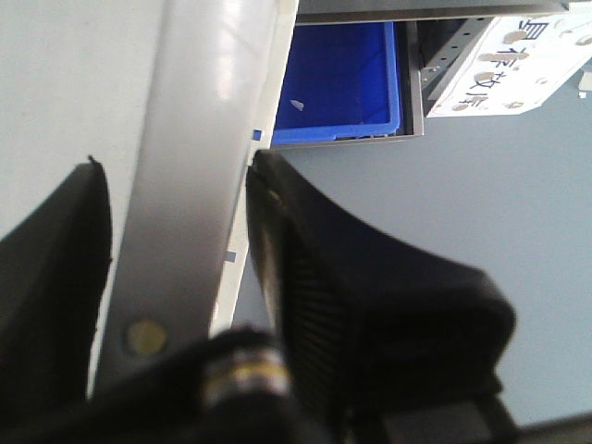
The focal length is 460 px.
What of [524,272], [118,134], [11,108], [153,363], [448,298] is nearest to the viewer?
[448,298]

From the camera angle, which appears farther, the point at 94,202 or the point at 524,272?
the point at 524,272

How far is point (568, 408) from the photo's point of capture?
1.122m

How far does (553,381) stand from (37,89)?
3.951 ft

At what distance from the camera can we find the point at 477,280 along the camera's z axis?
0.064 m

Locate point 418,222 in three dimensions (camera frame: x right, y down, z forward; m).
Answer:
(0.283, 0.035, 1.052)

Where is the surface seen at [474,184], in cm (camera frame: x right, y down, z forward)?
(40.7, -5.2, 104.5)

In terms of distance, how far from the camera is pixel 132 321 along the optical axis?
0.088 m

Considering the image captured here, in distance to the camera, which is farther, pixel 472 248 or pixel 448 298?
pixel 472 248

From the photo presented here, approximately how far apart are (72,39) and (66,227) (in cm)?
29.0

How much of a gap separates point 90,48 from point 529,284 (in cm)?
101.4

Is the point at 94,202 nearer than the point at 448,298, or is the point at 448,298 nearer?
the point at 448,298

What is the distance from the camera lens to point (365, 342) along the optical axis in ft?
0.200

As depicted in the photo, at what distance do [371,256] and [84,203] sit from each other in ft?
0.201

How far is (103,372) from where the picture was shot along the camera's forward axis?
0.278ft

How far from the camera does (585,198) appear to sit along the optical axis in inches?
40.47

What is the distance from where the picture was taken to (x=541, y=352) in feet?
3.416

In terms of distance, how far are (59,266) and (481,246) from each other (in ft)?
3.488

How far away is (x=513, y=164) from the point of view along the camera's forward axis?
104.7 cm

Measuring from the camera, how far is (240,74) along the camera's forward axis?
95 millimetres

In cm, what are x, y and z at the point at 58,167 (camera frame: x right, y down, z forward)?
(-13.8, -2.3, 26.8)

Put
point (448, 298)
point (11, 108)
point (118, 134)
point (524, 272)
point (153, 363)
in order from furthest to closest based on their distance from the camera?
point (524, 272)
point (118, 134)
point (11, 108)
point (153, 363)
point (448, 298)
